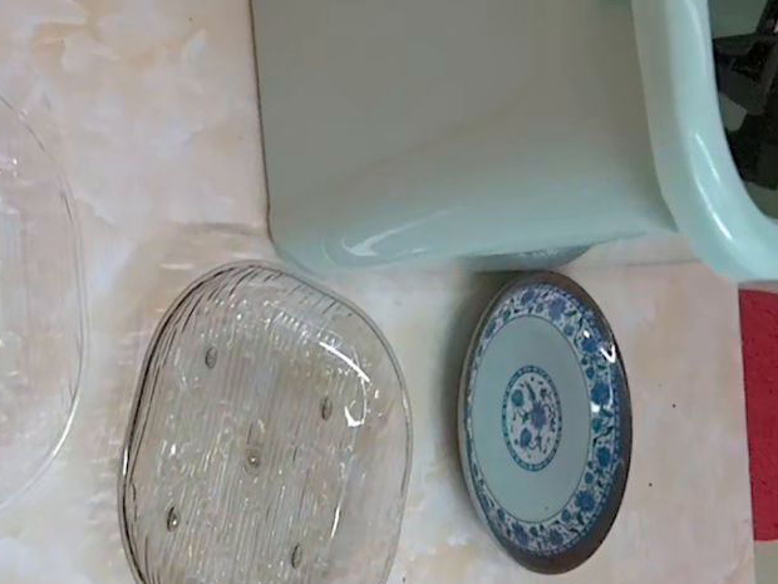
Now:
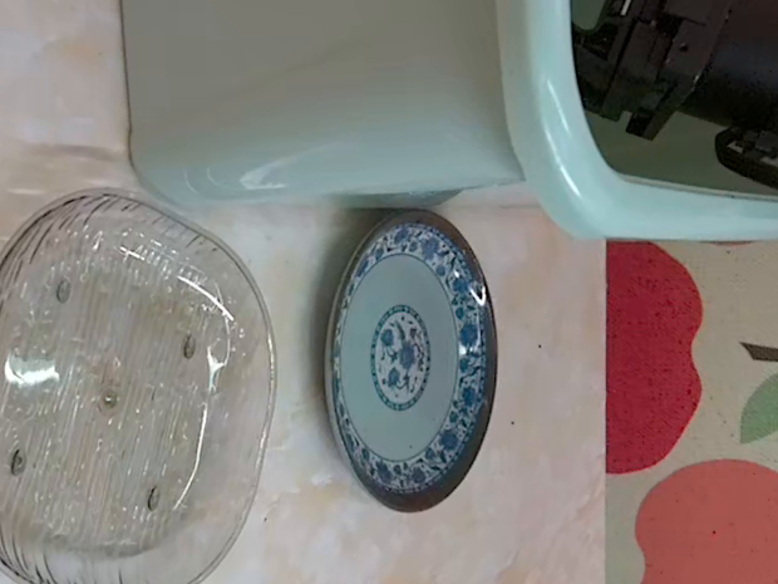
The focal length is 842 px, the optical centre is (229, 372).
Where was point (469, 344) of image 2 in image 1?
[602, 404]
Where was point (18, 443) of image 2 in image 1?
[173, 501]
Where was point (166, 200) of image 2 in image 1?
[303, 269]
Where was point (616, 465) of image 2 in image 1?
[765, 530]
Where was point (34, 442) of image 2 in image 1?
[187, 500]
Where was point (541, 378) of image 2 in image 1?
[677, 439]
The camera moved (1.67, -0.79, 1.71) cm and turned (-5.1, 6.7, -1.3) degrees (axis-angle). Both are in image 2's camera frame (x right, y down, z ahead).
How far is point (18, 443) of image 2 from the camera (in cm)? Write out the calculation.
In image 1: (173, 501)
Lens distortion: small, but non-square pixels can throw off triangulation
Depth ~ 31.5 cm
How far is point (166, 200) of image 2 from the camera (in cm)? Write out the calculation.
In image 1: (303, 269)
Lens distortion: small, but non-square pixels can throw off triangulation
Depth ~ 35.5 cm
